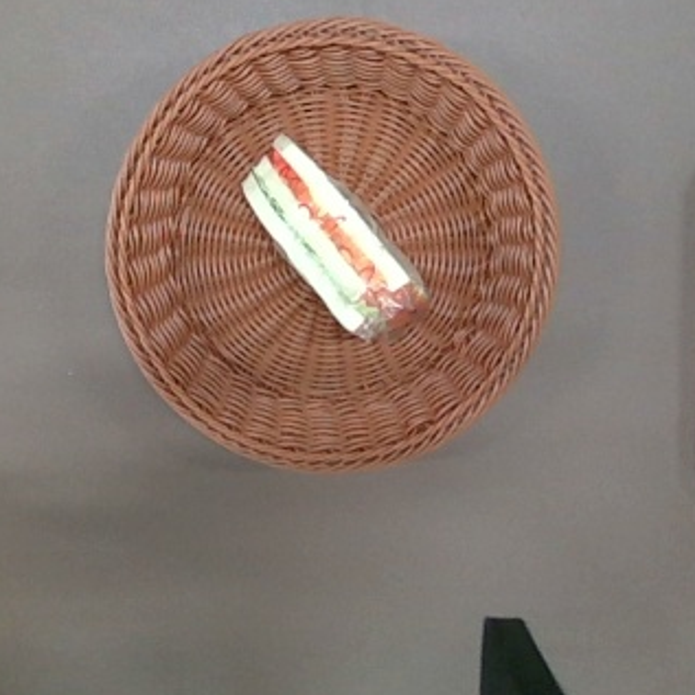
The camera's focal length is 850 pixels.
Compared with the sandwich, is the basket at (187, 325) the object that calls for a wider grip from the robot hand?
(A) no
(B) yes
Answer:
(B)
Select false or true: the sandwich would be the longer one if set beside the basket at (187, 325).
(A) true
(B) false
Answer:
(B)
